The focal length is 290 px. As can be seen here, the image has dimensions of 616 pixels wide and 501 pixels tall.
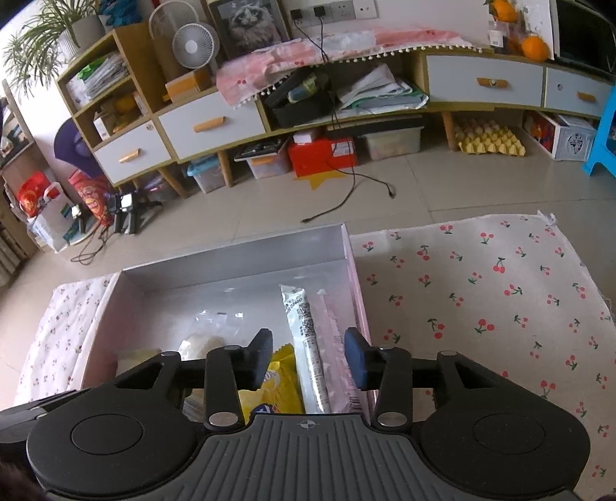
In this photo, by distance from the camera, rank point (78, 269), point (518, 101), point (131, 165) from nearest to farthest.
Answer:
point (518, 101) → point (131, 165) → point (78, 269)

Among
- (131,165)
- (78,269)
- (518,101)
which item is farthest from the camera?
(78,269)

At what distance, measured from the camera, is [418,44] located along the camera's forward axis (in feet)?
2.002

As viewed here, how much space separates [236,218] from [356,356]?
897mm

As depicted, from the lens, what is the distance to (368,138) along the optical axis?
35.18 inches

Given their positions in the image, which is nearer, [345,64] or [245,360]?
[245,360]

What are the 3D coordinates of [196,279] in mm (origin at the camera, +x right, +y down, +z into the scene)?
(-116, 14, 283)

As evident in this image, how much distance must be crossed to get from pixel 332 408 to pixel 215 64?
3.625 ft

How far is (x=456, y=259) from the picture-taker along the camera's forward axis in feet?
0.791

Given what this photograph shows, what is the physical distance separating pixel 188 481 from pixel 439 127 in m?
1.209

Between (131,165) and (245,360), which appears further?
(131,165)

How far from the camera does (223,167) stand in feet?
3.317

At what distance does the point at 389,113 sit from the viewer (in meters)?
0.781

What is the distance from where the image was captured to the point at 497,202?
700 mm

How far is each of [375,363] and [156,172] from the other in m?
1.247

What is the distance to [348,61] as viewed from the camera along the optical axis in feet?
2.241

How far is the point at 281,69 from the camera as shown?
2.321ft

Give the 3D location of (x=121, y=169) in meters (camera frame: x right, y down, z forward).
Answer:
(-0.784, -0.402, 0.967)

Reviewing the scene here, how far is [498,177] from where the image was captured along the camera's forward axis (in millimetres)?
764

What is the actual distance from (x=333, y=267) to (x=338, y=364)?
4.17 inches

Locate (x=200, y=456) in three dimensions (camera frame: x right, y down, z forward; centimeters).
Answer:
(-2.1, 3.7, 4.4)

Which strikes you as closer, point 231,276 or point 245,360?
point 245,360

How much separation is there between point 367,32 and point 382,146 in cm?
40.5
